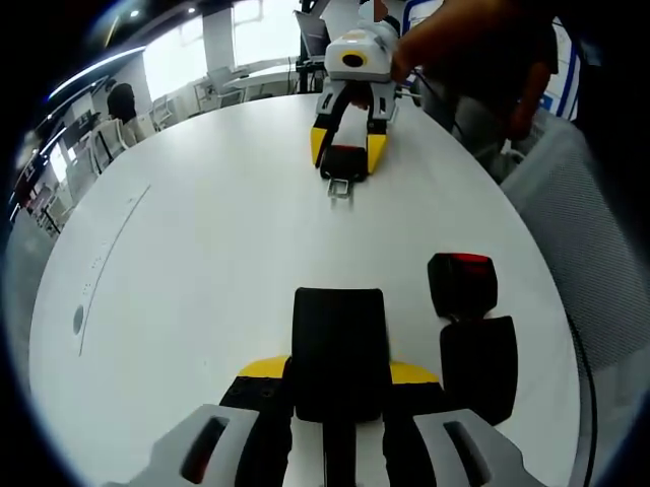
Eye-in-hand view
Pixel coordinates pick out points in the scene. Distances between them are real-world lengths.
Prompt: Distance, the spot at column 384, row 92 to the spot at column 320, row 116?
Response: About 8.5 cm.

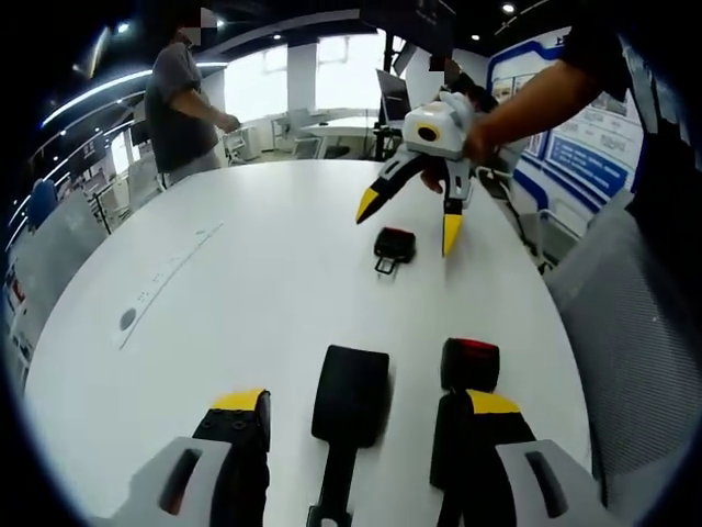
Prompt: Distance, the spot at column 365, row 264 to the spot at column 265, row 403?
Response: About 22.3 cm.

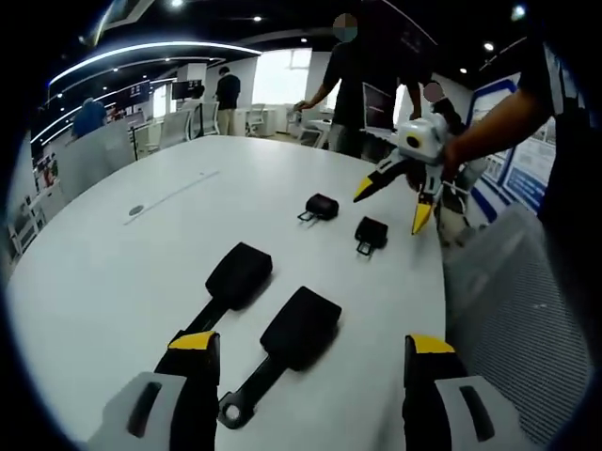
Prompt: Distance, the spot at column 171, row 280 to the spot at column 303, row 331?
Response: About 17.8 cm.

